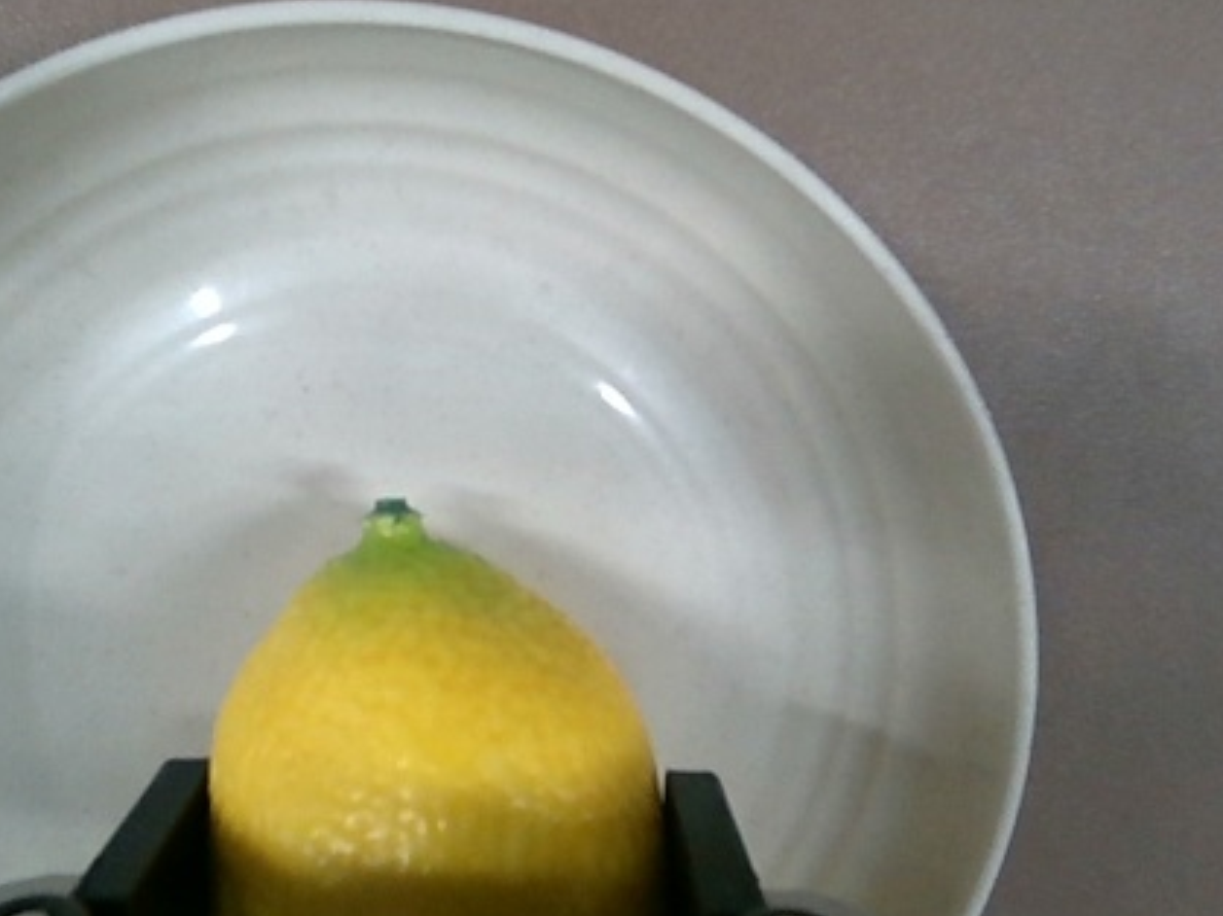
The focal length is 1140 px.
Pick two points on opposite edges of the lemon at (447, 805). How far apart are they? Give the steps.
Real size: about 5.6 cm
Opposite edges: (214, 810), (658, 802)
Apparent size = sqrt((658 - 214)^2 + (810 - 802)^2) = 444 px
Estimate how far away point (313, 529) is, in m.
0.174
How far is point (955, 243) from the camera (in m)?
0.178
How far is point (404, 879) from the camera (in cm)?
12.7
